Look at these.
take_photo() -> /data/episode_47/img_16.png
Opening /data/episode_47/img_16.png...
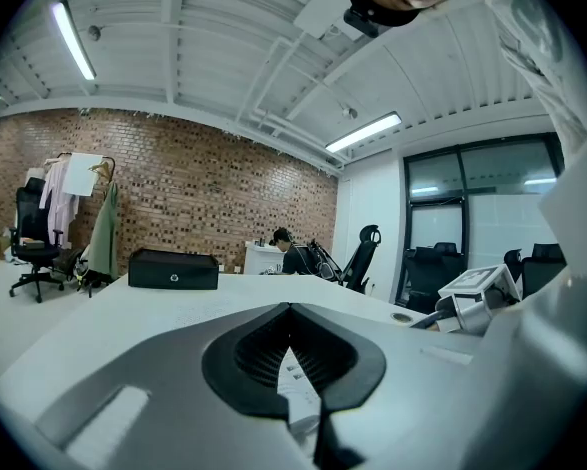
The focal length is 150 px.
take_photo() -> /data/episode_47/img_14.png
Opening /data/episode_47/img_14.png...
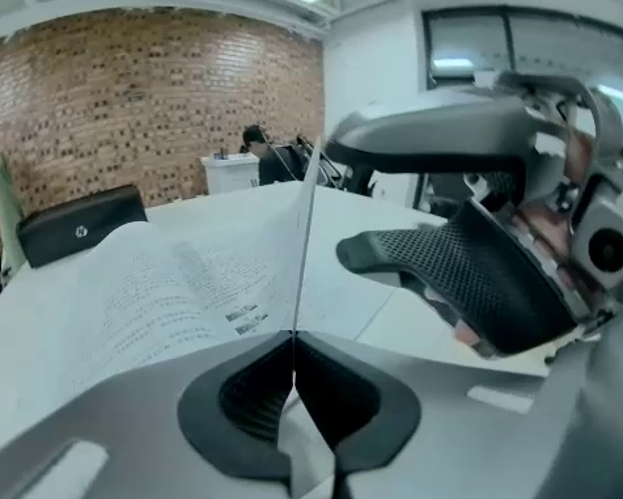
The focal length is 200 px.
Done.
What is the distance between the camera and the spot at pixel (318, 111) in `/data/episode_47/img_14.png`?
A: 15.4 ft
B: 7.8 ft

B

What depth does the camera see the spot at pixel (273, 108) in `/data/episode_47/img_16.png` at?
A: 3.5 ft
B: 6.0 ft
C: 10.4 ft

B

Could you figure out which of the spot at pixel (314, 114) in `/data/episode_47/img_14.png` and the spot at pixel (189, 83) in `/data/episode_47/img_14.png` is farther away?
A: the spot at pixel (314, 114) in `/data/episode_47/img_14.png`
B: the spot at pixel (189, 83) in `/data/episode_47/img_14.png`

A

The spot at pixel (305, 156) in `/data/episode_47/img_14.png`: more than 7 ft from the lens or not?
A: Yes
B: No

B

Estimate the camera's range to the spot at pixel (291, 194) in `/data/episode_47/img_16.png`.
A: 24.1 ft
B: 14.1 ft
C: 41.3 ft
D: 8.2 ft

D

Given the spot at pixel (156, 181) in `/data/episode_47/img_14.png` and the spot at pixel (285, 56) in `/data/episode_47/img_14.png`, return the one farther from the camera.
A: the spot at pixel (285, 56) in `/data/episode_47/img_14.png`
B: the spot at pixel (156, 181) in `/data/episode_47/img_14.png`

A

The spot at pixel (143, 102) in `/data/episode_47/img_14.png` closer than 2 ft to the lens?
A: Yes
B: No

B

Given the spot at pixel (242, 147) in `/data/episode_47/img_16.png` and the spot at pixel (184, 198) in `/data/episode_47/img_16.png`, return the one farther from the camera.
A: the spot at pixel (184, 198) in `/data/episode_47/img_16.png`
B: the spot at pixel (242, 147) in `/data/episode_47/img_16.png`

B

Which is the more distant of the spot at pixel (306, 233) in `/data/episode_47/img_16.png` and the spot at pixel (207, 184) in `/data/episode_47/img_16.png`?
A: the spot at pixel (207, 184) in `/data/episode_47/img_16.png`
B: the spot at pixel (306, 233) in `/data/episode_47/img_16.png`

B

